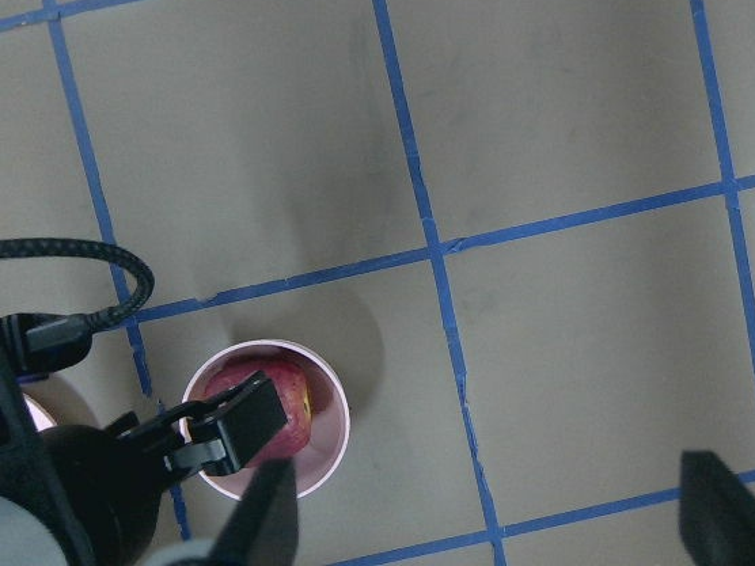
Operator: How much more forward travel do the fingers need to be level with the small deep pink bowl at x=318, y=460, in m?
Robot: 0.296 meters
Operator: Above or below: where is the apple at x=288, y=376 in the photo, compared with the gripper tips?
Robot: above
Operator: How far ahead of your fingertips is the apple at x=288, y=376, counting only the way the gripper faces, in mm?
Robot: 281 millimeters
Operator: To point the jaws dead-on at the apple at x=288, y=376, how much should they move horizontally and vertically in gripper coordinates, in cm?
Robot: left 12.0 centimeters; down 6.7 centimeters
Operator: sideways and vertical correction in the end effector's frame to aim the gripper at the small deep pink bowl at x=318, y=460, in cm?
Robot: left 10.3 centimeters; down 13.7 centimeters
